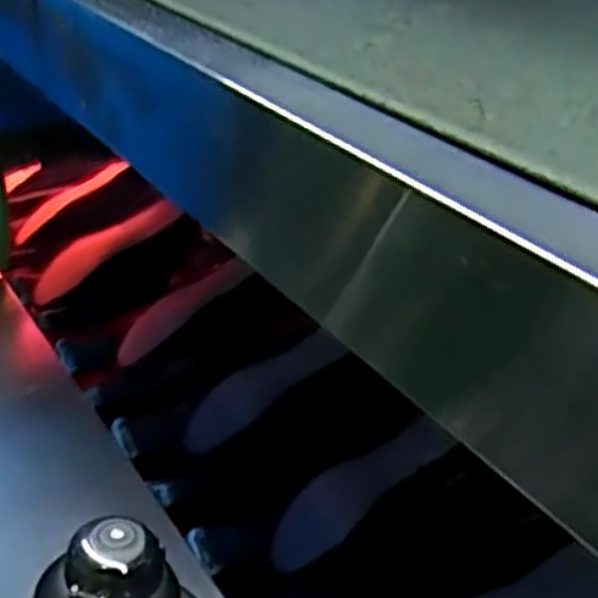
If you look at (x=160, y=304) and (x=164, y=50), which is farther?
(x=160, y=304)

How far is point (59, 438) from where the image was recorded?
2.771 ft

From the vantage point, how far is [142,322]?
1.024 m

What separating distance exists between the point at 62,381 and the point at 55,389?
0.058ft

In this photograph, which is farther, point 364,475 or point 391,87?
point 364,475

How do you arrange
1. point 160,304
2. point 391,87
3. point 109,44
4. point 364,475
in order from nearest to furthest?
point 391,87
point 109,44
point 364,475
point 160,304

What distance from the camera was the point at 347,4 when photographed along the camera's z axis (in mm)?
678

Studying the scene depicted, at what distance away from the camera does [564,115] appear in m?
0.472

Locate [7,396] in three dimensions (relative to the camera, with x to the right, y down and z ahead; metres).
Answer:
(-0.296, 0.098, 0.892)

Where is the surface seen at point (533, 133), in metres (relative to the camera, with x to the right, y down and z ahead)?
(0.107, -0.075, 0.448)

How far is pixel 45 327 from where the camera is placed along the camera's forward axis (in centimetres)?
106.1

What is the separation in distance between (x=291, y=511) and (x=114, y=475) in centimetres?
16.6

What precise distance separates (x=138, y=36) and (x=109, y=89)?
7.4cm

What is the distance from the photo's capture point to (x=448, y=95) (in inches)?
19.24

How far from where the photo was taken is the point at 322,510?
0.822 metres

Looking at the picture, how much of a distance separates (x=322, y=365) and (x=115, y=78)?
0.423 m

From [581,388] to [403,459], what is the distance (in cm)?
38.5

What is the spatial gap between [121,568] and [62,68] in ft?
1.324

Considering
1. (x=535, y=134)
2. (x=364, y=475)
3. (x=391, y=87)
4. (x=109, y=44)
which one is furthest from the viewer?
(x=364, y=475)

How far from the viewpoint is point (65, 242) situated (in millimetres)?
1157

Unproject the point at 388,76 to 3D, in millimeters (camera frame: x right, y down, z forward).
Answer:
(47, -120, 521)

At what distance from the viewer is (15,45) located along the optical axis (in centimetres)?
77.9
